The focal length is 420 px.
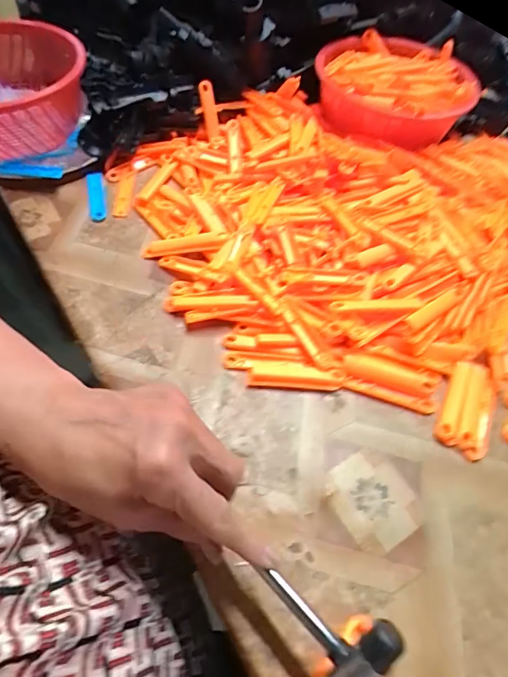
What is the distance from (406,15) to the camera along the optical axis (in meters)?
0.524

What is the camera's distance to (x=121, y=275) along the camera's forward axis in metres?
0.405

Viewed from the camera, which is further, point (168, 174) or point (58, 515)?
point (168, 174)

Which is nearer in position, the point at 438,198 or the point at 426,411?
the point at 426,411

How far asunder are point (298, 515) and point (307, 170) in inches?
13.43

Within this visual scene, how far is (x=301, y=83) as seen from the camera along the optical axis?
1.689 feet

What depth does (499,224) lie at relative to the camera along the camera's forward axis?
429 millimetres

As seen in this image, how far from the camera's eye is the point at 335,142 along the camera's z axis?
0.441 meters

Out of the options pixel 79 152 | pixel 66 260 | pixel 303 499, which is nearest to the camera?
pixel 303 499

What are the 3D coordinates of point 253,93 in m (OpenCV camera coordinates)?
(-0.001, -0.298, 0.517)

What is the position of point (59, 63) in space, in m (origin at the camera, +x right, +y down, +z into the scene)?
(-0.232, -0.328, 0.506)

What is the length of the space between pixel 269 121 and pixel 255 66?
69 mm

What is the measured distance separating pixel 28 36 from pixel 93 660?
612 mm

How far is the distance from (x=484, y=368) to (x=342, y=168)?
0.763 feet

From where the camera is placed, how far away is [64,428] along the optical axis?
22.6cm

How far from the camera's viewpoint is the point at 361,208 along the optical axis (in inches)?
16.17

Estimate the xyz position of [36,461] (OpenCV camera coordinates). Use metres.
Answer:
(-0.114, 0.065, 0.223)

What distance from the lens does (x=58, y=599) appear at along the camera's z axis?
0.213m

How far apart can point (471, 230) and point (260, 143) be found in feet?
0.804

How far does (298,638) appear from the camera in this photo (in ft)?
0.829

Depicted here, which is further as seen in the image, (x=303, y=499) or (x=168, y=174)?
(x=168, y=174)

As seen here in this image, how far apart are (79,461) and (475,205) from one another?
438 mm

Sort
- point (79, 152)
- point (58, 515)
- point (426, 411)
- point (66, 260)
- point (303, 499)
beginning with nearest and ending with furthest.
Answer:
1. point (58, 515)
2. point (303, 499)
3. point (426, 411)
4. point (66, 260)
5. point (79, 152)
